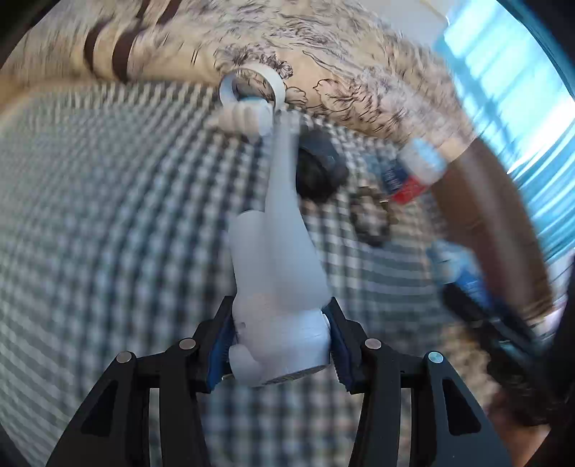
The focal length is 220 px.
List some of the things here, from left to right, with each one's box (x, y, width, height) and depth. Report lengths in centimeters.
- white plastic object: [209, 98, 64, 45], 19.7 cm
- white tape roll: [219, 62, 66, 49], 23.4 cm
- white plastic object: [229, 112, 102, 274], 8.2 cm
- black round object: [296, 130, 53, 73], 18.6 cm
- brown bracelet: [350, 186, 47, 62], 22.9 cm
- white plastic bottle: [381, 139, 66, 65], 21.4 cm

